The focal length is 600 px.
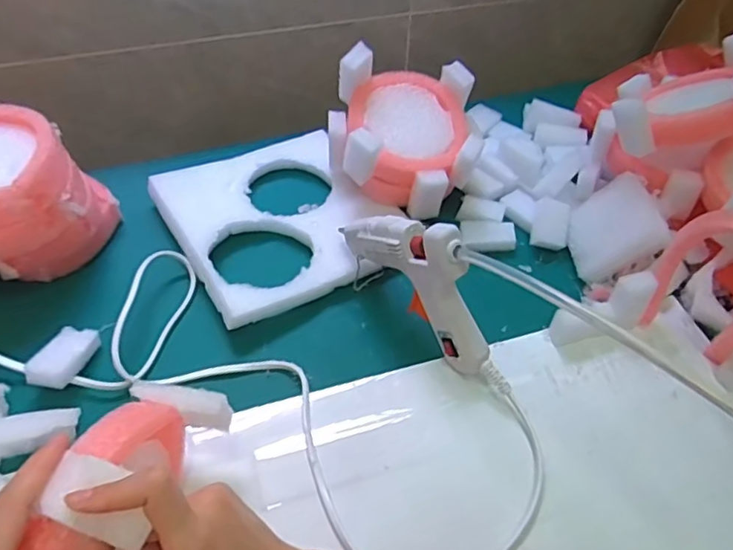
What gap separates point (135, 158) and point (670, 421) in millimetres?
631

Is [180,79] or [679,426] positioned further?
[180,79]

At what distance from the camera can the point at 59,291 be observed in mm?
488

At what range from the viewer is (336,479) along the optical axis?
37.6cm

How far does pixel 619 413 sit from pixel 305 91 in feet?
1.700

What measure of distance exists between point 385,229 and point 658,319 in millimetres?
233

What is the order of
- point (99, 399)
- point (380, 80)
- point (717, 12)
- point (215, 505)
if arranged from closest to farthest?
point (215, 505) → point (99, 399) → point (380, 80) → point (717, 12)

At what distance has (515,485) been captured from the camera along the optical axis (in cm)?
37.1

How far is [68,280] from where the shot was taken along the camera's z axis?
49.6 cm

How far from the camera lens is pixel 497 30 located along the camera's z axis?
0.774 m

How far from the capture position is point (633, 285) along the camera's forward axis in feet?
1.394

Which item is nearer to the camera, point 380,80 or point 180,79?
point 380,80

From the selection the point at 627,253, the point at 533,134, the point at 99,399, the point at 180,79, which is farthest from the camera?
the point at 180,79

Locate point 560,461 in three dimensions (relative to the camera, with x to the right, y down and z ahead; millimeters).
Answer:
(127, 121, 383)

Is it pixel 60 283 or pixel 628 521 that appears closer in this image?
pixel 628 521

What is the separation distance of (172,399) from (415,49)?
56.0 centimetres

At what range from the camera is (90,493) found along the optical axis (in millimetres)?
267

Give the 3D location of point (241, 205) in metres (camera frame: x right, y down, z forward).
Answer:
(-0.107, -0.060, 0.522)

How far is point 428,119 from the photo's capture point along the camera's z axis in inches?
20.02

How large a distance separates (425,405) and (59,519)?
0.223 meters

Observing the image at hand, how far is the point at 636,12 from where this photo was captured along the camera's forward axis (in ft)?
2.541

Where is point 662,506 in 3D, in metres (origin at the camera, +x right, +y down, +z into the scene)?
(0.189, 0.147, 0.369)

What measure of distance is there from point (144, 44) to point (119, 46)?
24 millimetres
